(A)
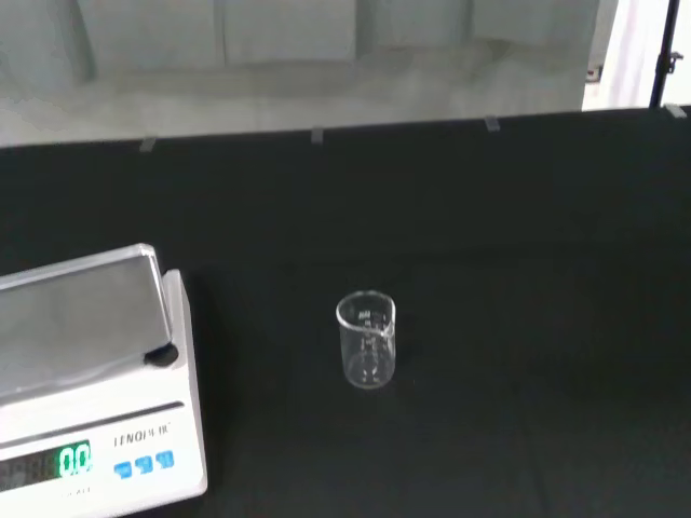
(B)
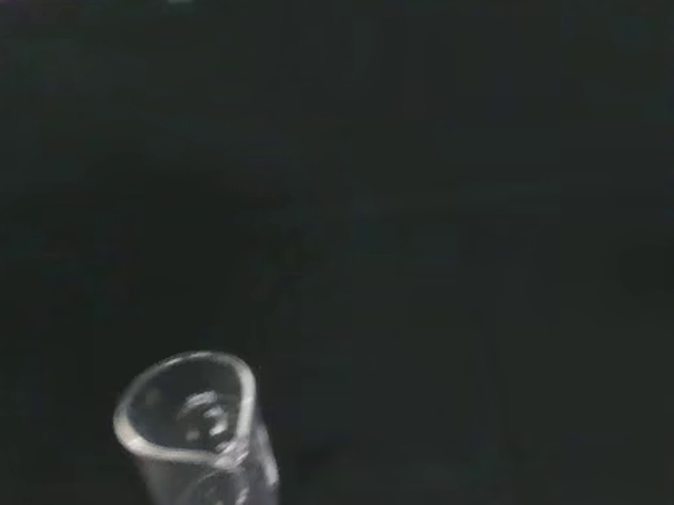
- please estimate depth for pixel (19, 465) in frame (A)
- The camera is 0.517 metres from pixel (19, 465) in frame (A).
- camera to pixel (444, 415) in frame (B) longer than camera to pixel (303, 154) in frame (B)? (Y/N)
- N
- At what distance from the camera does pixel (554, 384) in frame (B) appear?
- The camera is 0.474 metres from pixel (554, 384) in frame (B).
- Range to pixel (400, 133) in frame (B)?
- Maybe 0.637 metres.
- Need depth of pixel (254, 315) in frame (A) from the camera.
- The depth is 0.701 metres.
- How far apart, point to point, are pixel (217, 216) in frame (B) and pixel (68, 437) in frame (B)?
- Close to 0.171 metres.
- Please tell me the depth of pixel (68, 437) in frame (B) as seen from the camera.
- Looks like 0.484 metres.
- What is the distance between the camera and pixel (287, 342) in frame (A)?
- Somewhere near 0.666 metres.
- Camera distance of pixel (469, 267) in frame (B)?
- Pixel (469, 267) in frame (B) sits about 0.540 metres away.
